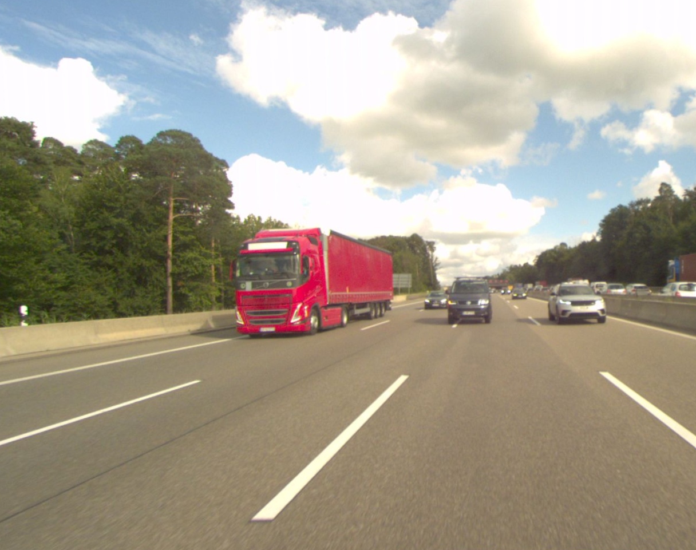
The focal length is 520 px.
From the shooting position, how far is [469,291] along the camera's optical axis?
24172mm

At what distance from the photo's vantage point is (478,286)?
2336cm

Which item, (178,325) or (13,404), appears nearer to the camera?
(13,404)

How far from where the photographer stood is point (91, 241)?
63.1 m

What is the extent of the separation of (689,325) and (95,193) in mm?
61300

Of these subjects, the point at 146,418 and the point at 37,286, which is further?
the point at 37,286

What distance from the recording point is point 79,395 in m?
10.6

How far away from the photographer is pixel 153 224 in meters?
64.8

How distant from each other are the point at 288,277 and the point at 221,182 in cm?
5222

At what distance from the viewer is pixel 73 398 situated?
10394 mm

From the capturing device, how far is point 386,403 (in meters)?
7.76

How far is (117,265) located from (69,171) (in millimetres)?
11119

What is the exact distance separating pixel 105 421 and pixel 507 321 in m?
18.6

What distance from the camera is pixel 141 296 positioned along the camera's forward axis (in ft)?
202

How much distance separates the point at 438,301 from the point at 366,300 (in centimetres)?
1471

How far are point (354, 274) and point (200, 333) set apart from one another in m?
6.76

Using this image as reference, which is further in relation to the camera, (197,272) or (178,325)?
(197,272)

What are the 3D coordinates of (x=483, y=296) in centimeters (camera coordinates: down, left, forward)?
(95, -604, 2195)

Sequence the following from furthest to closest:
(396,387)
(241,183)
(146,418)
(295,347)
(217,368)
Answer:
(241,183) > (295,347) > (217,368) > (396,387) > (146,418)

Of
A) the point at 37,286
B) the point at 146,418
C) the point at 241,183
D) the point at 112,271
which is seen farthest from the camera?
the point at 241,183

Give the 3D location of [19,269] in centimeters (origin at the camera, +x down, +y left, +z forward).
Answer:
(-25, 2304, 4710)

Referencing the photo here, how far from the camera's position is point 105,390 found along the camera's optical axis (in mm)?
10966

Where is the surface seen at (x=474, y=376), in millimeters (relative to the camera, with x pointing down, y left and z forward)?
(1922, -2420, 9478)
